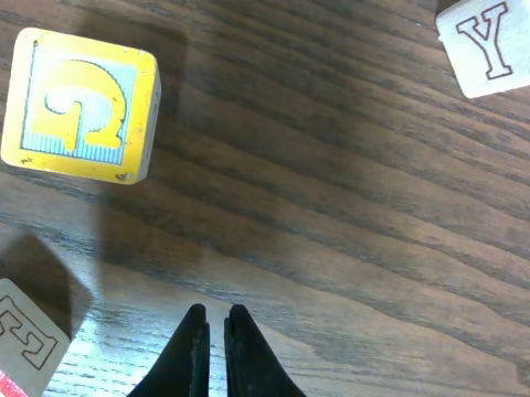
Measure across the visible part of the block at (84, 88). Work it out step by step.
Real size ≈ 3.0 cm
Edges: (70, 175), (93, 40)
Apparent size = √((93 - 70)² + (175 - 40)²) = 137 px
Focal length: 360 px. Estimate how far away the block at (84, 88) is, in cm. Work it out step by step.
Distance = focal length × real size / apparent size = 360 × 3.0 / 137 = 7.9 cm
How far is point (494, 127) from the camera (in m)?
0.123
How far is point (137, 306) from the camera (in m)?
0.115
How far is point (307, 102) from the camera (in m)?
0.115
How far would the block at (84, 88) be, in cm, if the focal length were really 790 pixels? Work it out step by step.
Distance = focal length × real size / apparent size = 790 × 3.0 / 137 = 17.3 cm
